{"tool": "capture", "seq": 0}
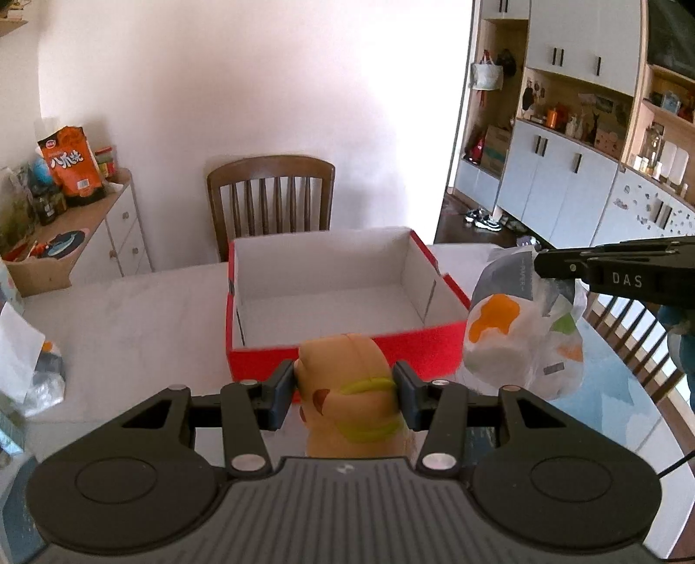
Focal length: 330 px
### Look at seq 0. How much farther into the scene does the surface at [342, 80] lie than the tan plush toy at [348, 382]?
approximately 85 cm

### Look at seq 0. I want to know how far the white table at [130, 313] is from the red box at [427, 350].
approximately 46 cm

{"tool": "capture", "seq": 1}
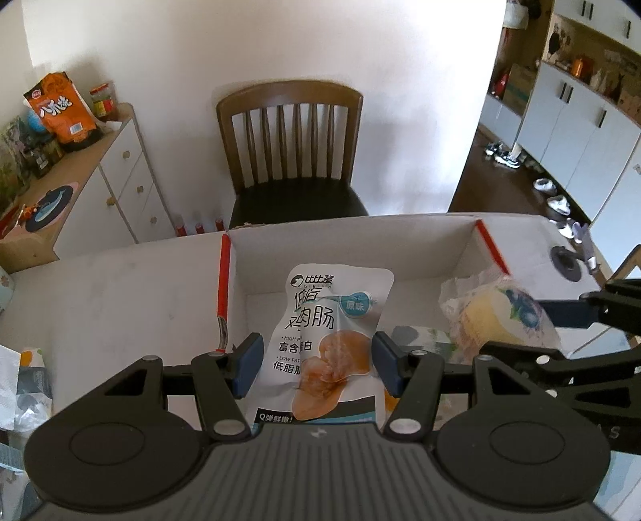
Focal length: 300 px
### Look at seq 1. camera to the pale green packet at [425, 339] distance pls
approximately 28 cm

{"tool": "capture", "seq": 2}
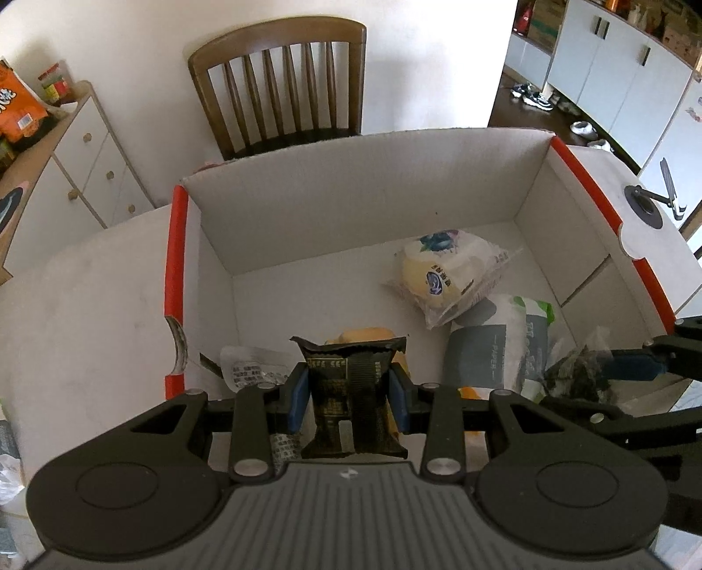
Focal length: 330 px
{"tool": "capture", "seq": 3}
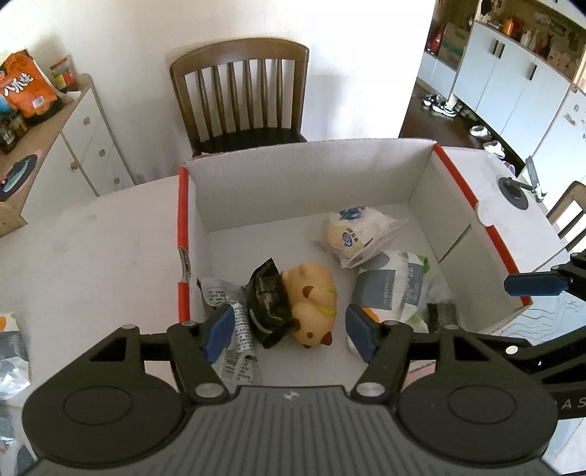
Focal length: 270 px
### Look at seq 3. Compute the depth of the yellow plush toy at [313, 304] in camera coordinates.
approximately 23 cm

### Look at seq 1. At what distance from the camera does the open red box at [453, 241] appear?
approximately 32 cm

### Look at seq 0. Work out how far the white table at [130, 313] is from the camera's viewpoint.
approximately 45 cm

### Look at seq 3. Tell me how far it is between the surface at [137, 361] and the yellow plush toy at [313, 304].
approximately 18 cm

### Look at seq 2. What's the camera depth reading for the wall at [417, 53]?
approximately 78 cm

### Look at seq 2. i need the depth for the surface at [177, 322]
approximately 14 cm

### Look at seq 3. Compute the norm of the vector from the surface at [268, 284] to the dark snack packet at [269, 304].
approximately 2 cm

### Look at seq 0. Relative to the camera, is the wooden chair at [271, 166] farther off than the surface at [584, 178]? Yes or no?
no

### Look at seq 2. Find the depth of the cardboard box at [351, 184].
approximately 21 cm

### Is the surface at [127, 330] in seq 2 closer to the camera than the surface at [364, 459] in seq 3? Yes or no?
no

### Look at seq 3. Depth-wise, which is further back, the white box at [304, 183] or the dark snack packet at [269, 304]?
the white box

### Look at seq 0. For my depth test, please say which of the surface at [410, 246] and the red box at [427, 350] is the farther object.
the surface at [410, 246]

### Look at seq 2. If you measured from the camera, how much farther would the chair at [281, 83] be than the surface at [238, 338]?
approximately 52 cm

